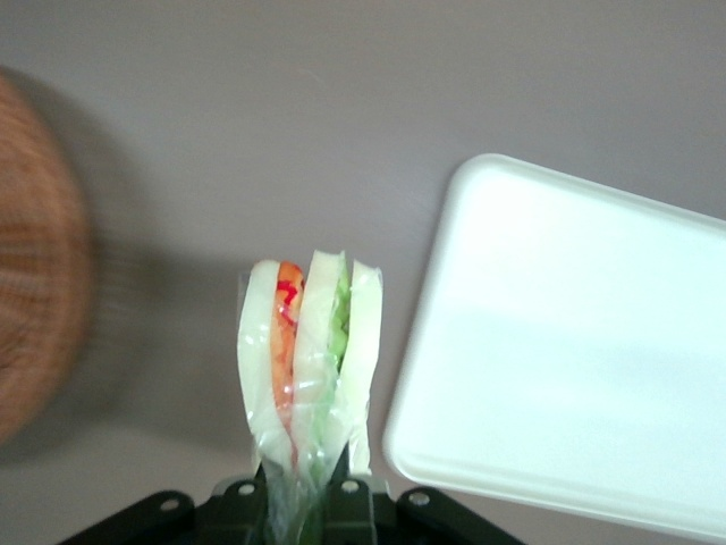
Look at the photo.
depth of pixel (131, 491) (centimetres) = 34.1
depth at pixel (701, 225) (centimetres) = 36.8
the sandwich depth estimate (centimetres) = 13.2
